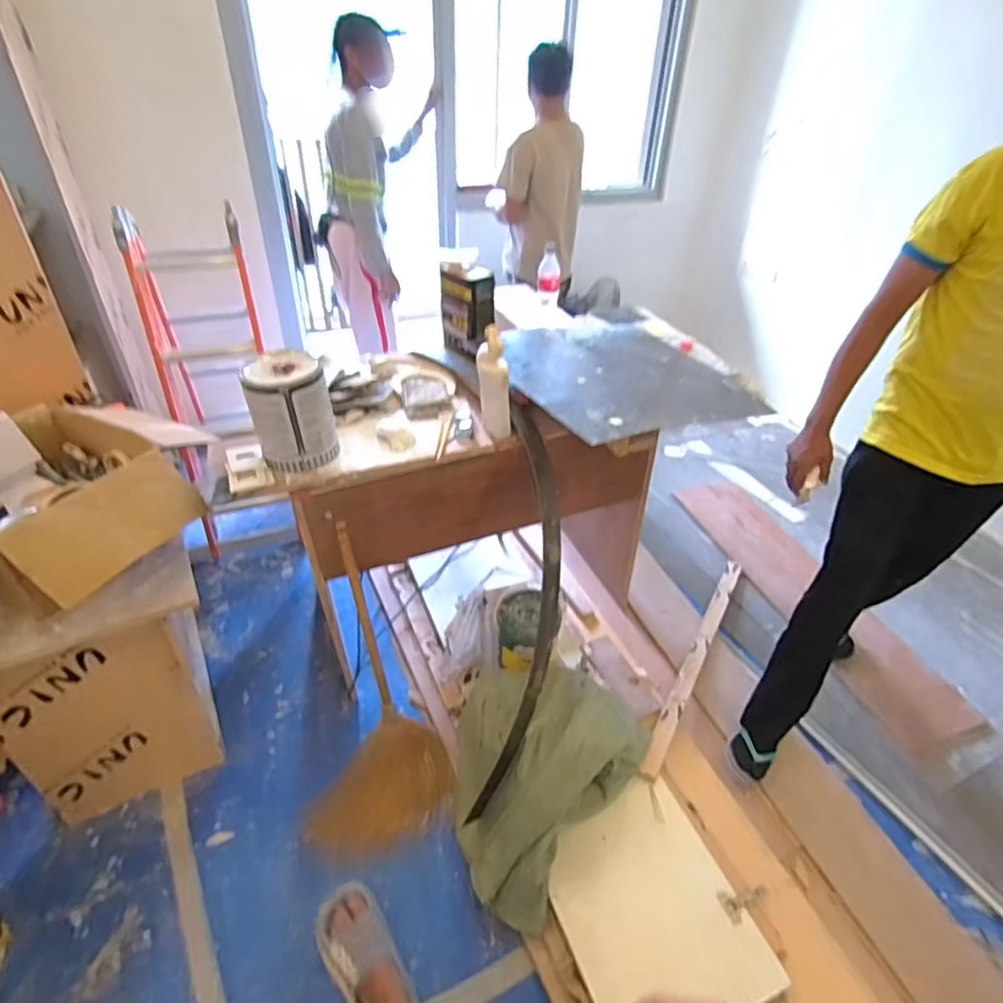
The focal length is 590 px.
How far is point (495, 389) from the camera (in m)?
1.294
